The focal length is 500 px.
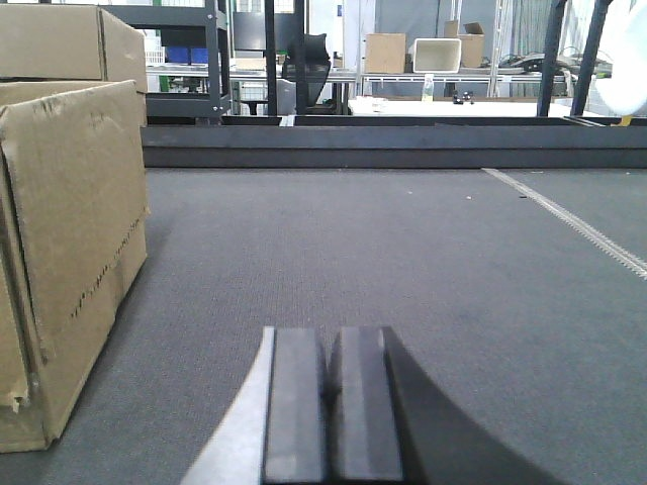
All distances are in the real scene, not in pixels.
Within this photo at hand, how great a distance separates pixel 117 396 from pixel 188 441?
0.075 metres

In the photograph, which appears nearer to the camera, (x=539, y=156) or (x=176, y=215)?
(x=176, y=215)

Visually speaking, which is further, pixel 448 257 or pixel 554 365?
pixel 448 257

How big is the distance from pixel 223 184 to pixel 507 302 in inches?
21.96

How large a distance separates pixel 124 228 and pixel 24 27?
67.1 cm

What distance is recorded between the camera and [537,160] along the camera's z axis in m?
1.013

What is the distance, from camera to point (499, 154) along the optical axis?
100.6cm

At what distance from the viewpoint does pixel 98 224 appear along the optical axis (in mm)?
393

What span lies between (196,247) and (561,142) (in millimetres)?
764

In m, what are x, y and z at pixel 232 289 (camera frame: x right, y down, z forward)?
(-0.092, 0.065, 0.512)

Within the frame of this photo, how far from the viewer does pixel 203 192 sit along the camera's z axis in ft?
2.753

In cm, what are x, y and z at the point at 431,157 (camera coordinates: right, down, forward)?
(21.9, -14.0, 100.4)

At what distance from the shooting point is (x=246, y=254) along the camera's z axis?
59.7cm

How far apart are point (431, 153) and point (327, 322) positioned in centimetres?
63.3

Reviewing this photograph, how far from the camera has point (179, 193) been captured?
839 millimetres

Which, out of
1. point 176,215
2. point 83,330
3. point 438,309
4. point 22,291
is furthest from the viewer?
point 176,215

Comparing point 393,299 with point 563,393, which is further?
point 393,299

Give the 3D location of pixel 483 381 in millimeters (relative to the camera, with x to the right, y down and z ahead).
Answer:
(122, 117, 379)

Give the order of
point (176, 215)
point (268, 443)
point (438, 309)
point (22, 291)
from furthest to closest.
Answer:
point (176, 215)
point (438, 309)
point (22, 291)
point (268, 443)

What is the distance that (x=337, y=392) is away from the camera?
0.296 feet

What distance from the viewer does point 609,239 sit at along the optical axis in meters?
0.650

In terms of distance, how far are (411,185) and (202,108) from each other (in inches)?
38.68

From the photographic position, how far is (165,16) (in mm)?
1552
